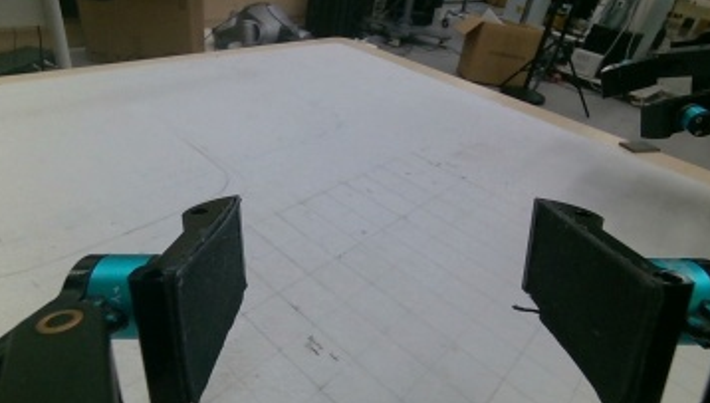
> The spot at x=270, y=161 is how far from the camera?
29.7 cm.
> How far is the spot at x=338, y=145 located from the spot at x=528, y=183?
14.8 cm.
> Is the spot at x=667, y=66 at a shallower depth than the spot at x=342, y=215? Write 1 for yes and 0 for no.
0
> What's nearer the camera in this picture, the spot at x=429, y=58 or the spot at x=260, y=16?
The spot at x=260, y=16.
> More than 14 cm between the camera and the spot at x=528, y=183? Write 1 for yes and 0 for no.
1
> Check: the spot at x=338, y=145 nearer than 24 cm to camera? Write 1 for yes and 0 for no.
0
